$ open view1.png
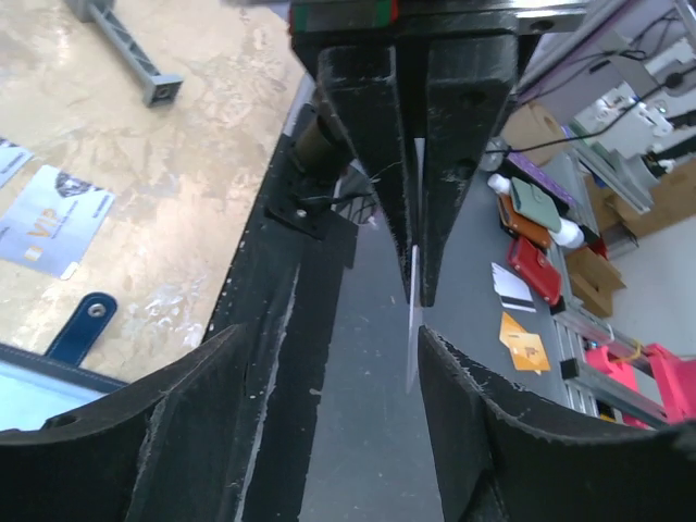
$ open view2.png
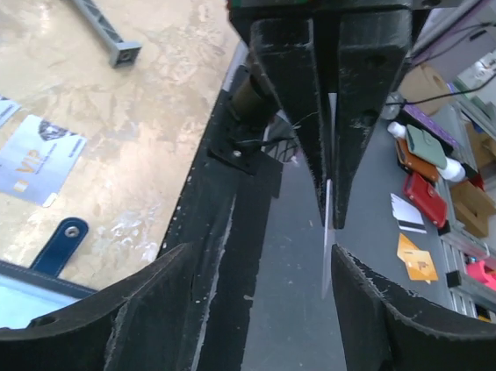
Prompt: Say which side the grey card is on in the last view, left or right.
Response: left

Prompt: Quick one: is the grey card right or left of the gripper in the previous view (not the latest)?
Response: left

